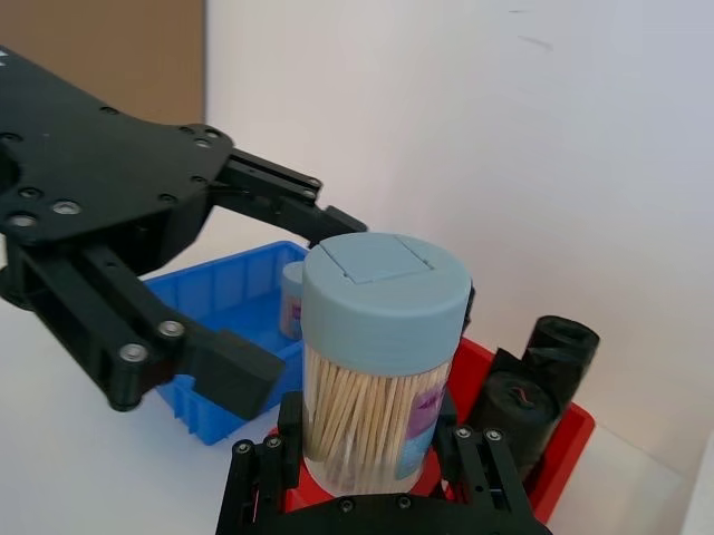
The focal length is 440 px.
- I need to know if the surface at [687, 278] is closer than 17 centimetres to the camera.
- No
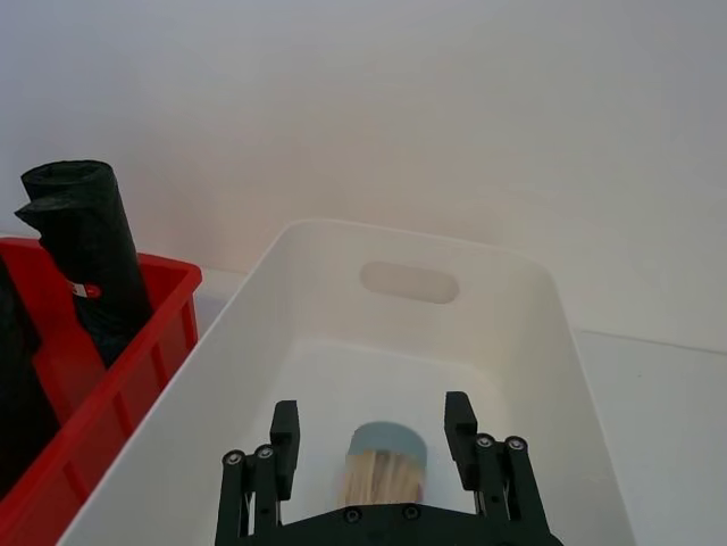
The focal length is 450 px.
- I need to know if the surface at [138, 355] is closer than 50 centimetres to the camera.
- Yes
